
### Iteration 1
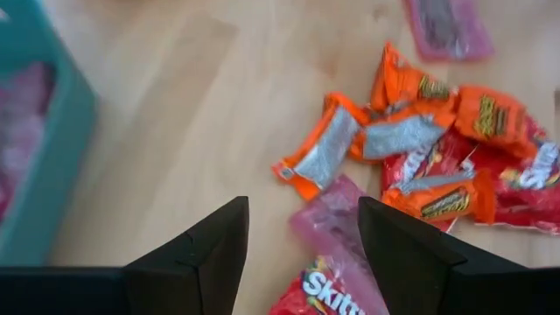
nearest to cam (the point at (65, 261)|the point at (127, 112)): the point at (65, 261)
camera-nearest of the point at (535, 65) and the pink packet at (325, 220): the pink packet at (325, 220)
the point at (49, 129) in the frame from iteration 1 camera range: 161 mm

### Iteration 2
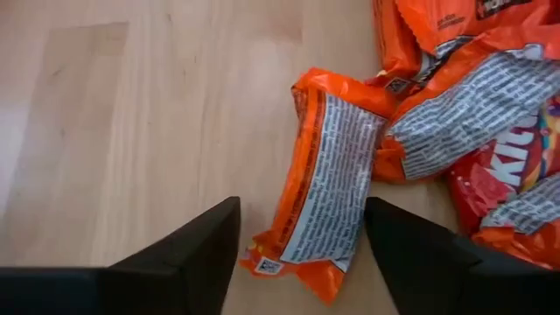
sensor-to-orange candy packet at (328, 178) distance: 94 mm
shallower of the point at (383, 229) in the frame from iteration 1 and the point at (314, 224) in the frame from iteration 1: the point at (383, 229) in the frame from iteration 1
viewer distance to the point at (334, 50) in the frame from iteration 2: 131 mm

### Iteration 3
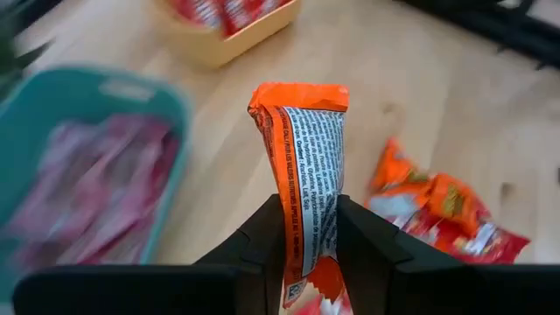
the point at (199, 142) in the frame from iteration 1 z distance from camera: 218 mm
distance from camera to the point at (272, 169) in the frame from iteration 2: 120 mm
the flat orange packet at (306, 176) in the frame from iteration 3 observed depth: 92 mm
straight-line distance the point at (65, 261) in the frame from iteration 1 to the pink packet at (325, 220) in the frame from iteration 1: 174 mm
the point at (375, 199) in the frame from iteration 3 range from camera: 301 mm
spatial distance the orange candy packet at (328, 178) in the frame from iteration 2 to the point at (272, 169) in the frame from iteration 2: 33 mm
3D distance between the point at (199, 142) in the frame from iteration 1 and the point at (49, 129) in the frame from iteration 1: 90 mm
